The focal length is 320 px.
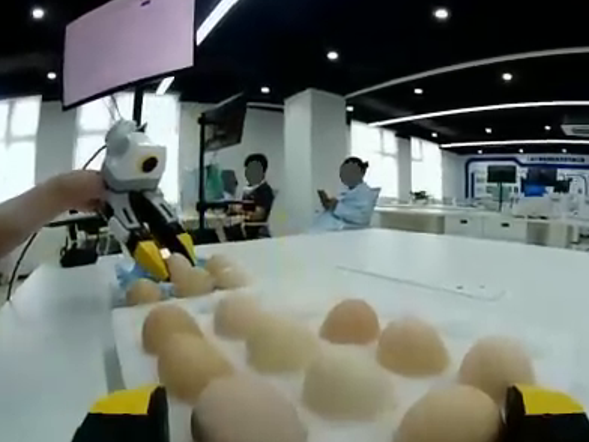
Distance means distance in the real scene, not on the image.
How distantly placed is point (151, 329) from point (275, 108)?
571.3 centimetres

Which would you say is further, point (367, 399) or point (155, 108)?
point (155, 108)

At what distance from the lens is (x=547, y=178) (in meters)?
4.064

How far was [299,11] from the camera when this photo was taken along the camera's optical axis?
9.228ft

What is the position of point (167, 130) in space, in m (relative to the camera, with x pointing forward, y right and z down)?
(4.371, -1.934, -1.374)

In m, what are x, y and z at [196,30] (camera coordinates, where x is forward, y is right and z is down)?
(0.779, -0.305, -0.558)

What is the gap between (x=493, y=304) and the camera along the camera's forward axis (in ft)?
1.038

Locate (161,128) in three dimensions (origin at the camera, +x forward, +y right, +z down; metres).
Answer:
(4.313, -2.013, -1.389)

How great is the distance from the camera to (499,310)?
0.961 ft

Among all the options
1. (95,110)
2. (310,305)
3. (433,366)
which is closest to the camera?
(433,366)

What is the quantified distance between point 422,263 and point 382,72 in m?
4.284

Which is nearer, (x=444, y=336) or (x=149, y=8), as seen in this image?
(x=444, y=336)

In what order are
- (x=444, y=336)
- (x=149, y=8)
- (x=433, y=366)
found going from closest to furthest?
1. (x=433, y=366)
2. (x=444, y=336)
3. (x=149, y=8)

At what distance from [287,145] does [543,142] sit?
5120 millimetres

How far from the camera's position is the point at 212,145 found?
212.6 centimetres

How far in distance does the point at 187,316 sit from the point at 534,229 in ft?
9.616

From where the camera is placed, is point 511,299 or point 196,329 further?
point 511,299

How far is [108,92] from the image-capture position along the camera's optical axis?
86.9 centimetres

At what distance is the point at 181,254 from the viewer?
0.369m

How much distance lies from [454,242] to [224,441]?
0.915 m

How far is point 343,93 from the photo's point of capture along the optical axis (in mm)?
4763

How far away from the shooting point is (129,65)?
82.2cm

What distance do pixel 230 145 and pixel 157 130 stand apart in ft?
9.604
